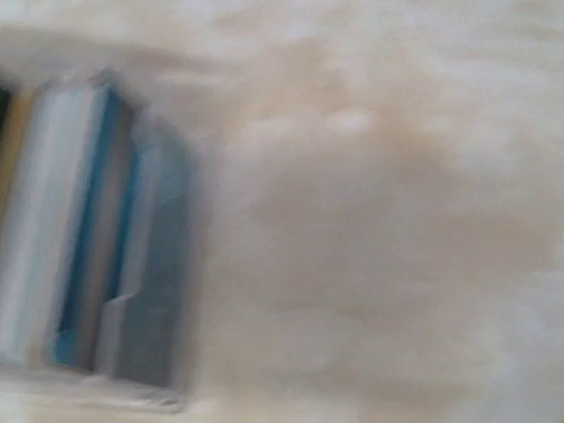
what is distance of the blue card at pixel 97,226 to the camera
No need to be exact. Around 17 centimetres
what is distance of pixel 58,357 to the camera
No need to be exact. Around 15 centimetres
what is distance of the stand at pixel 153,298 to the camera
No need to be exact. Around 18 centimetres
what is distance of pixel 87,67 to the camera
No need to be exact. Around 25 centimetres
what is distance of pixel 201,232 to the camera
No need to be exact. Around 22 centimetres
